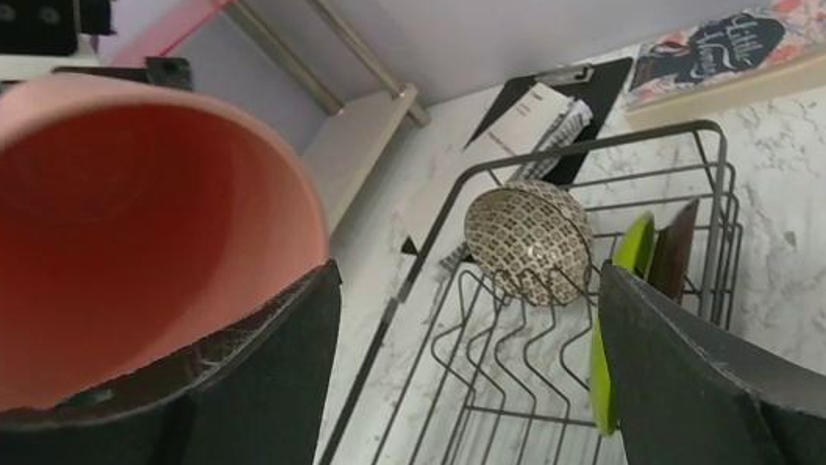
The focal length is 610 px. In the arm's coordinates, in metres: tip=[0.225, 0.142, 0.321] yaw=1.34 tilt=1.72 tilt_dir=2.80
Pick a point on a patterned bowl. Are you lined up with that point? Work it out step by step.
Patterned bowl: at (530, 236)
Where the gripper would land if lowered straight down: below the image
Error right in the image ≈ -0.108 m
Error up in the image ≈ 0.301 m
Image right, in the arm's axes = (cos(yaw), sin(yaw)) = (cos(1.34), sin(1.34)) = (0.229, 0.973)
Image up, in the arm's axes = (-sin(yaw), cos(yaw)) = (-0.973, 0.229)
Move = error right × image right + error up × image up = -0.108 × (0.229, 0.973) + 0.301 × (-0.973, 0.229) = (-0.318, -0.036) m
New position = tip + move = (0.225, 0.142) + (-0.318, -0.036) = (-0.093, 0.106) m
Distance to move = √((-0.318)² + (-0.036)²) = 0.320 m
Lined up (within 0.02 m)? 0.320 ≥ 0.02, so no
